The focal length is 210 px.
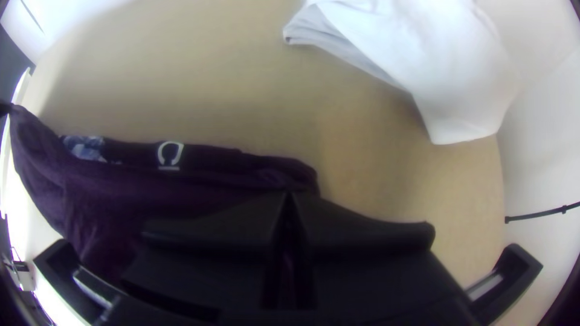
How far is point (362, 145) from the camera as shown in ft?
0.60

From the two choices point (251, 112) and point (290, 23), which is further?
point (290, 23)

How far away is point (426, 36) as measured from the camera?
0.508 feet

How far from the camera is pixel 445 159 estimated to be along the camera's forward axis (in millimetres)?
182

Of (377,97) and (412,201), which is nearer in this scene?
(412,201)

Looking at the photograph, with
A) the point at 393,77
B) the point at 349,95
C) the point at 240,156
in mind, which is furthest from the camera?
the point at 349,95

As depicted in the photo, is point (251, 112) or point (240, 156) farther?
point (251, 112)

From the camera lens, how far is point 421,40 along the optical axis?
0.15 meters

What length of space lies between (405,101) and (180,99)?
24.0 cm

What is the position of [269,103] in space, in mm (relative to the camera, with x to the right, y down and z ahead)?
(-20, -33, 193)

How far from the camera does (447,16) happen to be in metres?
0.15

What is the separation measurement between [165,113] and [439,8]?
31.8 cm

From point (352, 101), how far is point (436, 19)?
0.14 metres

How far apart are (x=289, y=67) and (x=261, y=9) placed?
0.11 meters

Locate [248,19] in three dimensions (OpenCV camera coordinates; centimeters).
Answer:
(-5.5, -15.2, 23.1)

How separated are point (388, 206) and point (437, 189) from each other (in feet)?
0.21

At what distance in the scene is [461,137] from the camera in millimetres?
156

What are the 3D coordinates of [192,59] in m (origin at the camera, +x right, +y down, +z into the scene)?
(-0.113, -0.091, 0.209)

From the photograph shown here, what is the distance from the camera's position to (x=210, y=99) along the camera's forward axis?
0.633 feet

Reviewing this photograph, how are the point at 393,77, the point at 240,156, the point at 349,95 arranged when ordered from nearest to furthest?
the point at 240,156 → the point at 393,77 → the point at 349,95

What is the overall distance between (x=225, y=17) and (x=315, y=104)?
0.567ft

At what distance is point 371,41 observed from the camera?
0.554 ft

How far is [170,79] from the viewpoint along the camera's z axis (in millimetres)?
200
